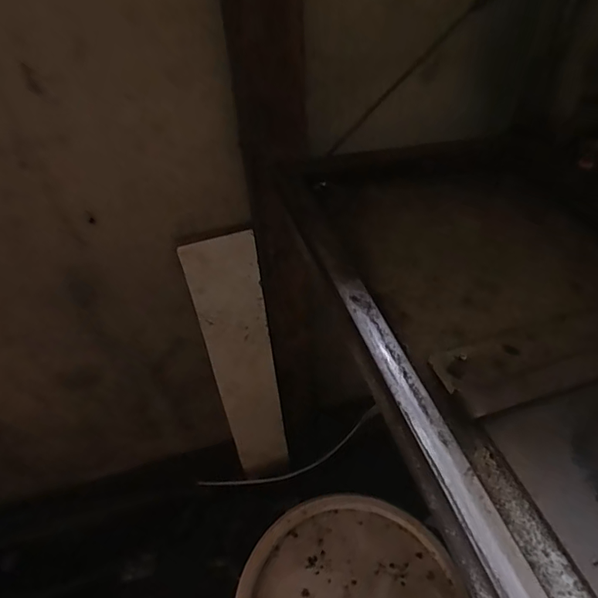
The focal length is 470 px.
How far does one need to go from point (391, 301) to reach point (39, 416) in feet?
1.864

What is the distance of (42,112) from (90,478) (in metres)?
0.627

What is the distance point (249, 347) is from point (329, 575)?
0.958 feet

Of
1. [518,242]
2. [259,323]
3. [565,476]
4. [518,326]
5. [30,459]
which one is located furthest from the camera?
[30,459]

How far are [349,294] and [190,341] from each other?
0.419m

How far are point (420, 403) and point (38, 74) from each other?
1.239 feet

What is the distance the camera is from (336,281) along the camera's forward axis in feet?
0.929

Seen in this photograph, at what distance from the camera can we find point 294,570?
1.786 ft

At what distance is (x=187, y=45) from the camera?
0.394 meters

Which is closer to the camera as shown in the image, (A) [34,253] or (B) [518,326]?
(B) [518,326]

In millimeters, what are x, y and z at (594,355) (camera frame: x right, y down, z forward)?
(173, 33, 273)

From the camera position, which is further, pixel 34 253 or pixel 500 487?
pixel 34 253

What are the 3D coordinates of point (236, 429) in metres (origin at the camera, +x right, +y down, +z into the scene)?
(-0.102, 0.211, 0.756)

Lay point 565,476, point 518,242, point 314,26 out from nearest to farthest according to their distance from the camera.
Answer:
point 565,476 < point 518,242 < point 314,26

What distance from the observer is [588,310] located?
30.2 cm

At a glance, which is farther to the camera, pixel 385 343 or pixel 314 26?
pixel 314 26

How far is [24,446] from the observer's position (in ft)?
2.244

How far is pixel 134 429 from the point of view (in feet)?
2.469

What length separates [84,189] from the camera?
436mm

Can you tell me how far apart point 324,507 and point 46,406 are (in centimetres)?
39.8

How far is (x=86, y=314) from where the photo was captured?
557 mm

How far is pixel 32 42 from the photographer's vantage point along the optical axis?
0.351 m

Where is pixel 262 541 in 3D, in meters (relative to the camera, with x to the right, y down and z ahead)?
(-0.044, 0.294, 0.562)
